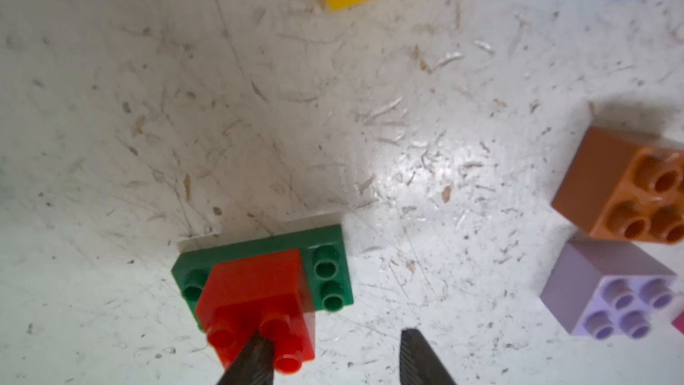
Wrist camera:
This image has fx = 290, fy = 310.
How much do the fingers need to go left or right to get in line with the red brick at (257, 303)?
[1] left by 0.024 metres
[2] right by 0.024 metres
1
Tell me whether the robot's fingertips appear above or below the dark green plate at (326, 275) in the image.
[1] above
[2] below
2
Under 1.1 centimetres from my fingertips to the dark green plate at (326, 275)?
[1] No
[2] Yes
1
